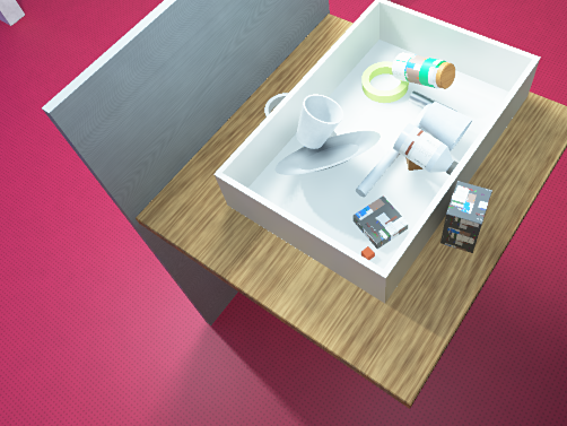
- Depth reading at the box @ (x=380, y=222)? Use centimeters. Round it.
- 111 cm
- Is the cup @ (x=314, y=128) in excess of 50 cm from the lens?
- yes
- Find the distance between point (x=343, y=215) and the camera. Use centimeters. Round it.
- 116 cm
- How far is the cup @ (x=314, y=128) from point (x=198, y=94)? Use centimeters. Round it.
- 28 cm
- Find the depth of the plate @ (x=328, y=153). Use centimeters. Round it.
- 116 cm
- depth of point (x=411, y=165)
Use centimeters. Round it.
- 118 cm
